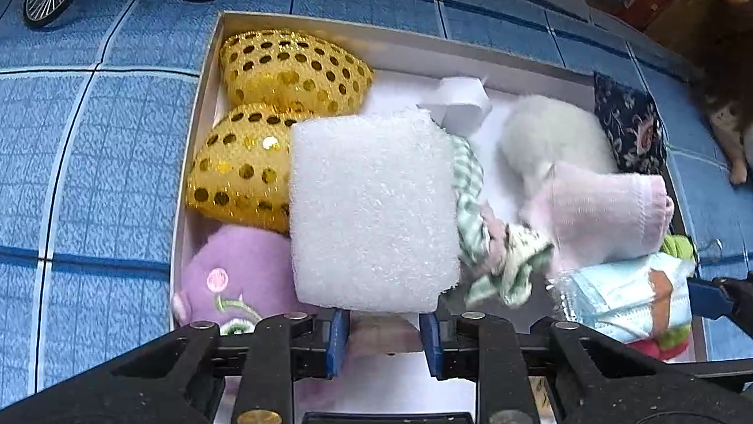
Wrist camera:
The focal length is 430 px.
Input: open gripper how much for the foam block seen at [372, 182]?
Output: 2.0 inches
Input: Is the foam block seen at [372, 182] nearer the camera than the green checked cloth seen at [500, 252], or is it the reverse?
Output: The foam block
